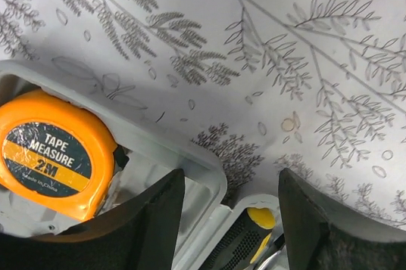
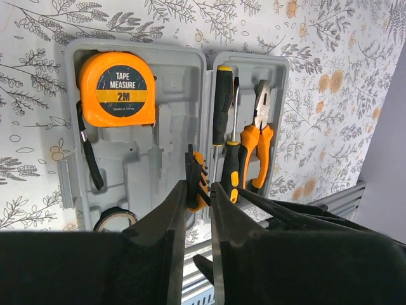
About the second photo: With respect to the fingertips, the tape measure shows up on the left side of the frame.
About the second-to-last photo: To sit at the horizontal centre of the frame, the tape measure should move right.
